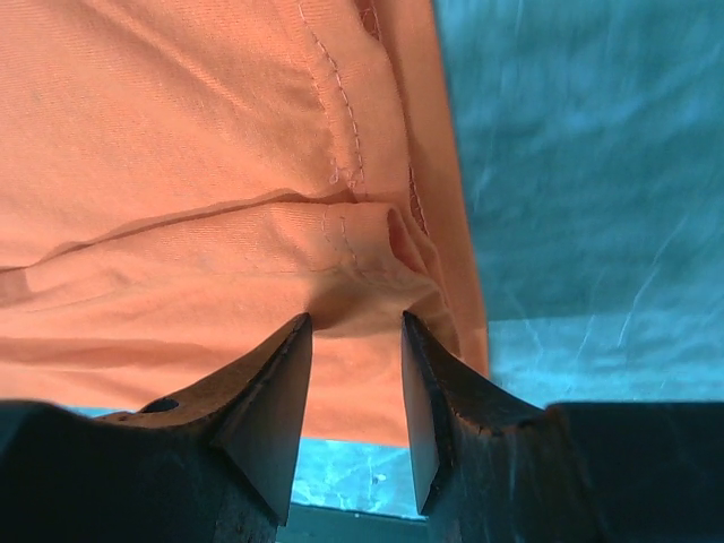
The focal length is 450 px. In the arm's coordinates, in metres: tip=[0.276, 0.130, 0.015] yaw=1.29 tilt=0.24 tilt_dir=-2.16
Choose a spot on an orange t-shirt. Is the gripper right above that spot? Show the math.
Orange t-shirt: pixel (224, 169)
Going straight down, the gripper lands at: (358, 313)
Gap right in the picture ≈ -0.037 m
Gap up in the picture ≈ 0.051 m
Picture right, in the arm's axes = (cos(yaw), sin(yaw)) = (cos(1.29), sin(1.29)) = (0.277, 0.961)
Picture up, in the arm's axes = (-sin(yaw), cos(yaw)) = (-0.961, 0.277)
Move = gap right · picture right + gap up · picture up = -0.037 · (0.277, 0.961) + 0.051 · (-0.961, 0.277) = (-0.059, -0.021) m
New position = tip + move = (0.276, 0.130) + (-0.059, -0.021) = (0.217, 0.109) m
Distance to move = √((-0.059)² + (-0.021)²) = 0.063 m
Lined up (within 0.02 m)? 0.063 ≥ 0.02, so no
